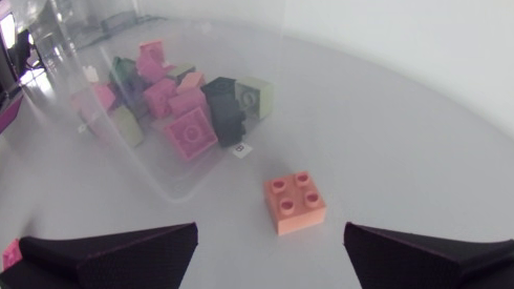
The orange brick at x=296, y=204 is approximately 3.3 cm in width.
